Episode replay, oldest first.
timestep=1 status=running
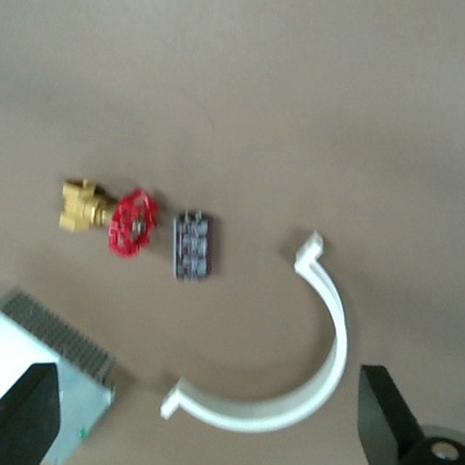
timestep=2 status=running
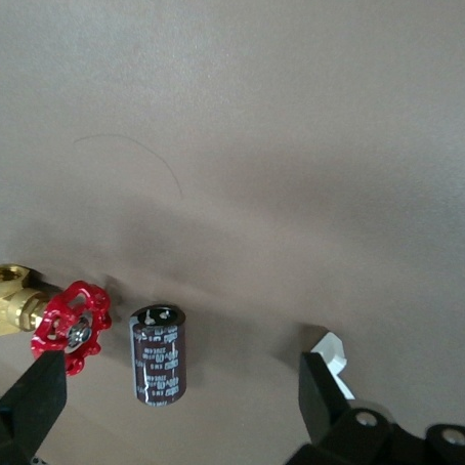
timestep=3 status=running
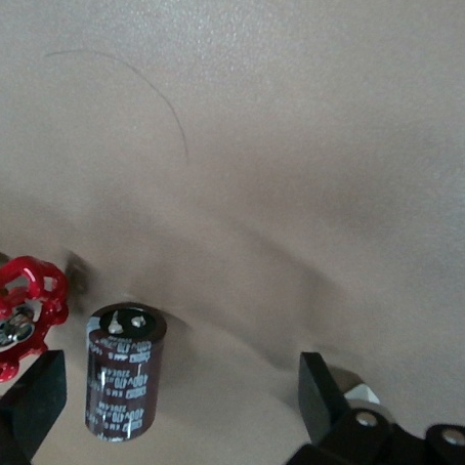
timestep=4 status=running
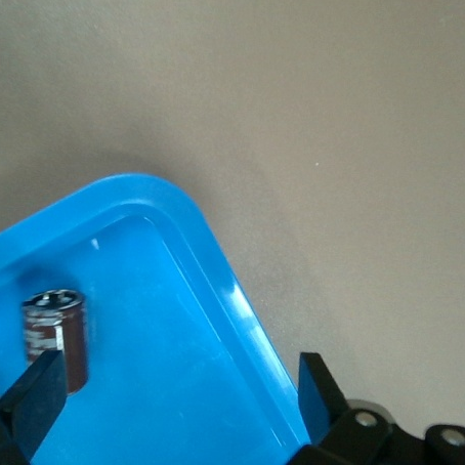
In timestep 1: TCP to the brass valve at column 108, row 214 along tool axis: 0.219 meters.
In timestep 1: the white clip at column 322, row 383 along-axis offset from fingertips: 0.226 meters.
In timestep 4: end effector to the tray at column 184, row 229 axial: 0.022 meters.
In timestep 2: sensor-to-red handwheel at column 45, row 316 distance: 0.190 meters.
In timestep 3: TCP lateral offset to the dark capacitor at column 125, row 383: 0.020 meters left.
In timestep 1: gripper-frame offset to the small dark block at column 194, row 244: 0.025 meters left, 0.011 meters up and 0.212 meters forward.
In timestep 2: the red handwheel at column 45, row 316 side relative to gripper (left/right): Left.
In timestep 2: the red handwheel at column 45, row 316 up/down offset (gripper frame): 0.015 meters up.
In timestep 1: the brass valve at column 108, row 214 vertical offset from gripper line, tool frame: 0.032 meters up.
